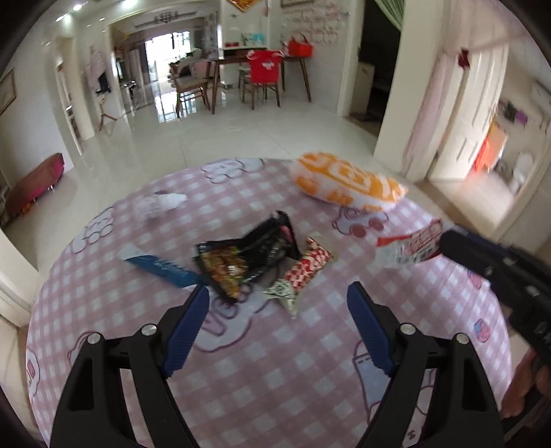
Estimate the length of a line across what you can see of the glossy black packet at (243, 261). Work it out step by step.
Real size ≈ 8.2 cm
Edge pixels: (204, 279), (295, 240)
Apparent size = √((295 − 204)² + (279 − 240)²) = 99 px
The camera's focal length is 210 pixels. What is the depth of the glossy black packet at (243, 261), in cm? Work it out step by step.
Depth = focal length × real size ÷ apparent size = 210 × 8.2 ÷ 99 = 17.4 cm
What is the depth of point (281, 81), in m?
2.933
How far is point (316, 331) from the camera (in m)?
0.142
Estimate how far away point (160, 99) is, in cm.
305.4
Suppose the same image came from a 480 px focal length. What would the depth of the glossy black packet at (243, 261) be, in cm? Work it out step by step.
Depth = focal length × real size ÷ apparent size = 480 × 8.2 ÷ 99 = 39.8 cm
